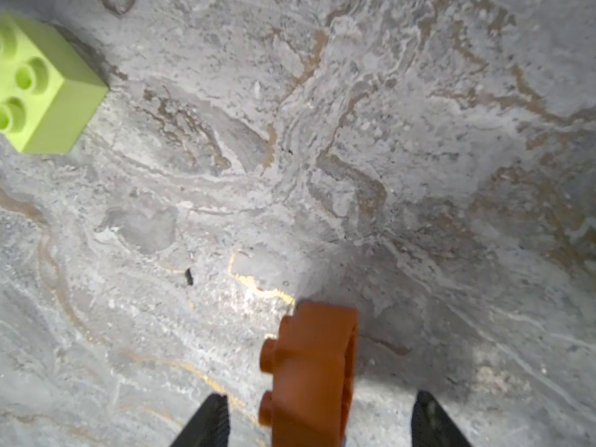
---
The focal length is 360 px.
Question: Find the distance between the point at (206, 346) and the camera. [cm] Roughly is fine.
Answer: Roughly 14 centimeters

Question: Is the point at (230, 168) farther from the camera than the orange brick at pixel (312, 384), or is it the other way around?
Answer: The point at (230, 168)

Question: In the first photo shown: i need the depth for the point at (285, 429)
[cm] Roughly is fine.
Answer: Roughly 10 centimeters

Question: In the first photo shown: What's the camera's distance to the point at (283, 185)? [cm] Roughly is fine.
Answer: Roughly 12 centimeters

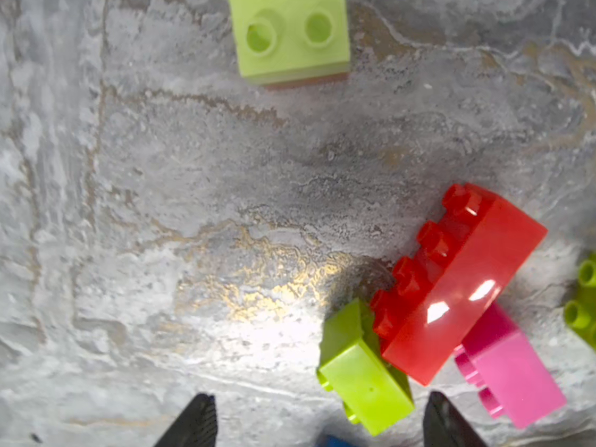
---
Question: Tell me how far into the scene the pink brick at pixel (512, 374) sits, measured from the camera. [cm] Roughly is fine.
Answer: Roughly 12 centimeters

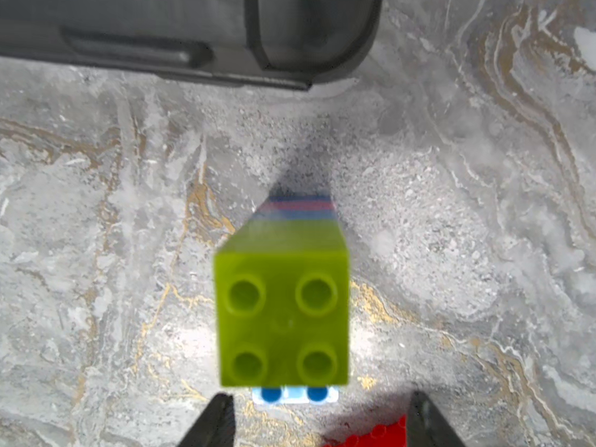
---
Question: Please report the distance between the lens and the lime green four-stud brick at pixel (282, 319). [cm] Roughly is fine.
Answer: Roughly 8 centimeters

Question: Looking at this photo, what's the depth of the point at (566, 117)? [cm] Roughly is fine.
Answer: Roughly 16 centimeters

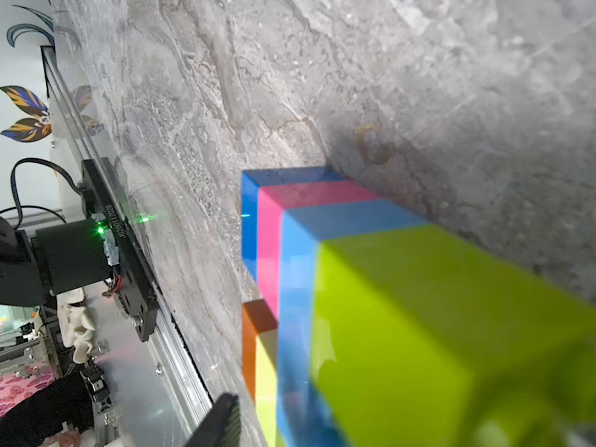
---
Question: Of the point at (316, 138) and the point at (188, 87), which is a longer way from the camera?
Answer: The point at (188, 87)

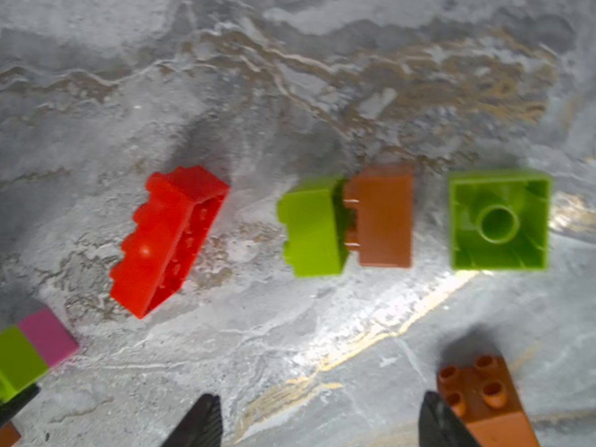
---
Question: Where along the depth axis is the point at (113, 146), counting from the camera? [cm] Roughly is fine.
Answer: Roughly 19 centimeters

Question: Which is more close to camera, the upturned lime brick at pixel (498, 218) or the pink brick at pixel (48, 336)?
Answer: The upturned lime brick

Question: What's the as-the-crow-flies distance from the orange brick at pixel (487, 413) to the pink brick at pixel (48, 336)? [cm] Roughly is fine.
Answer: Roughly 24 centimeters

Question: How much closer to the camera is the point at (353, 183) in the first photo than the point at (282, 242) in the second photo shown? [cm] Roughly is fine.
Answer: 4 centimeters

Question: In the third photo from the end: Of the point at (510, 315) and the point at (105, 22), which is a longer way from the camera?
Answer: The point at (510, 315)

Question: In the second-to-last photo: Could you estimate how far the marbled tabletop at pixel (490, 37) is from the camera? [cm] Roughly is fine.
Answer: Roughly 8 centimeters

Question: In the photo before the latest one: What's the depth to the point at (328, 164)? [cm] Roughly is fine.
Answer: Roughly 13 centimeters

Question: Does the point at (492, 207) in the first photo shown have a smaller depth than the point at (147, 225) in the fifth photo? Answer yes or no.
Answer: Yes

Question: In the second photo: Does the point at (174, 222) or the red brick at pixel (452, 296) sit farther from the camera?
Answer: The point at (174, 222)

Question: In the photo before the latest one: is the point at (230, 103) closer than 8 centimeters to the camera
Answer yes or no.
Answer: No

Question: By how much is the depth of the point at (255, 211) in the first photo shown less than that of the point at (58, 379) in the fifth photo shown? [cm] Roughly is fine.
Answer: 13 centimeters

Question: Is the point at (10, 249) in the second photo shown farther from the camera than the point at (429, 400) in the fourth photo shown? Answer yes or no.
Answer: Yes

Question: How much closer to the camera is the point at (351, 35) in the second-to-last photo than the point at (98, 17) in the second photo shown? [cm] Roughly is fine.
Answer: 3 centimeters

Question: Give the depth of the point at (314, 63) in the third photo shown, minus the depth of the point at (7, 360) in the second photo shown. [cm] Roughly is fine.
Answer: -7 centimeters

